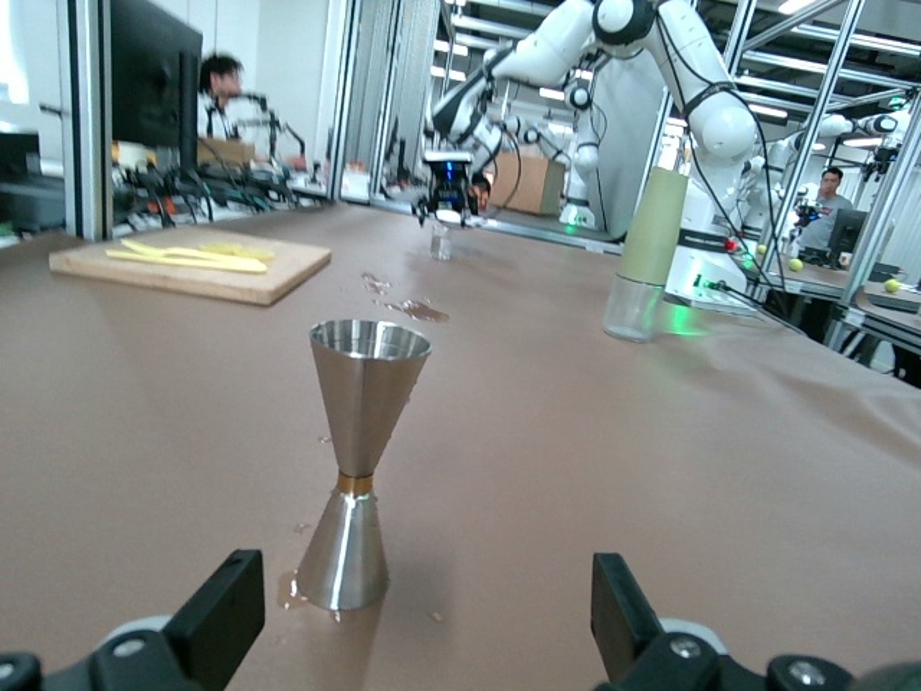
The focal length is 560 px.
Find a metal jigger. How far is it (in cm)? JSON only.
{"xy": [369, 360], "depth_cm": 19.3}
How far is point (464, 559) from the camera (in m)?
0.277
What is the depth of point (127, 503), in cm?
26.9
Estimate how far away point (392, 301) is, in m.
0.744
